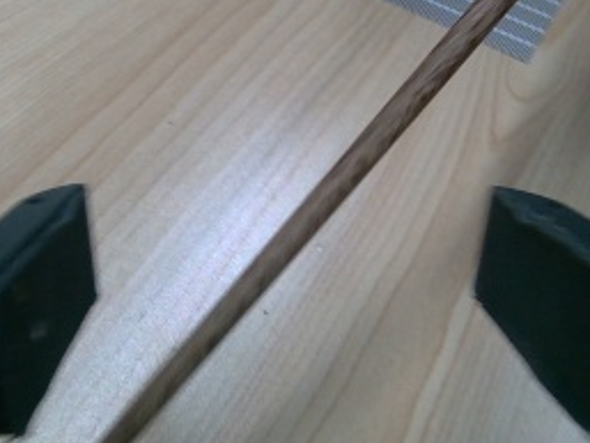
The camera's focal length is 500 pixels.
Find the real distance, not the image one, between the point at [191, 393] and the point at [547, 97]. Report lengths in mm. Answer in JSON.
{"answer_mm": 179}

Estimate the camera's range to the point at [542, 237]. Report lengths in mm. Answer in JSON.
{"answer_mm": 83}

Kindly provide the distance between the point at [242, 393] and the point at [542, 237]. Report lengths in mm. Answer in JSON.
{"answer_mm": 87}

Is the point at [389, 382] in excess of 100 mm from the lens? Answer in JSON.
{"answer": true}

